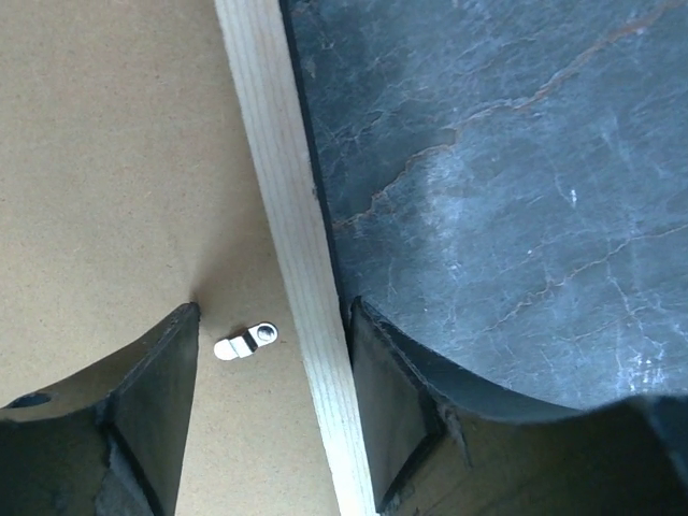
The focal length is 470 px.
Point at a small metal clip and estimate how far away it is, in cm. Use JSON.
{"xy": [232, 348], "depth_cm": 15.7}
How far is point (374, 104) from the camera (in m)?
0.129
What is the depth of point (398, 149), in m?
0.133
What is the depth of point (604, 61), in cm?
11.7
